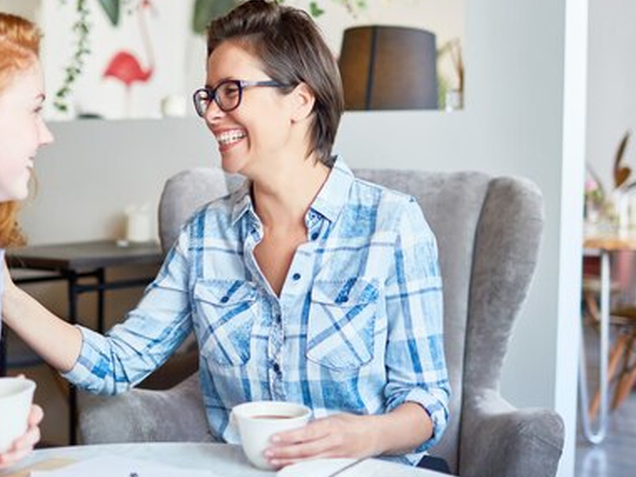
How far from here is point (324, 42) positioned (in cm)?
179

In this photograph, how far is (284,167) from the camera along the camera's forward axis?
1743mm

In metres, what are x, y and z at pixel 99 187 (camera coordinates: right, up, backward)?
(-0.72, 0.17, -3.50)

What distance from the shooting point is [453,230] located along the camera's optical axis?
215 cm

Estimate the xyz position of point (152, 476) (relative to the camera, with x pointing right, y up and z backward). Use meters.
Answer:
(-0.18, -0.26, -1.16)

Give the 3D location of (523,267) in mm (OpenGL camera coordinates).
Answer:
(379, -54, -2009)

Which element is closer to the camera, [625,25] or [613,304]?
[613,304]

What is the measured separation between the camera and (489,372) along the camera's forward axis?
80.7 inches

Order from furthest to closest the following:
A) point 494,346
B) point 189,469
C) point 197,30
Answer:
point 197,30 > point 494,346 > point 189,469

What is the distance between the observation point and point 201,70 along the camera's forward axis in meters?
3.62

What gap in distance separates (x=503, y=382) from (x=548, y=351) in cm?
13

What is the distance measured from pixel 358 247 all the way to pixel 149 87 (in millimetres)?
4184

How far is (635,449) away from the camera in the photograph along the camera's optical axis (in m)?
4.04

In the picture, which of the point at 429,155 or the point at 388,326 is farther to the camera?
the point at 429,155

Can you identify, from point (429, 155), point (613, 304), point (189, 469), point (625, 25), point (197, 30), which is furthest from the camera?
point (625, 25)

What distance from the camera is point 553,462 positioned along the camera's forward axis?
1.68m

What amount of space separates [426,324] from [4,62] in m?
0.77

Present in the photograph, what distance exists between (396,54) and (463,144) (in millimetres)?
372

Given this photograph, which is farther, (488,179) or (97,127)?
(97,127)

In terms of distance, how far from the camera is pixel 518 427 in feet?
5.66

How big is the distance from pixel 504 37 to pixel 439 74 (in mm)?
331

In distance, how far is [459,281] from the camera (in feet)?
6.99

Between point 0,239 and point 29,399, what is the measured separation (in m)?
0.39
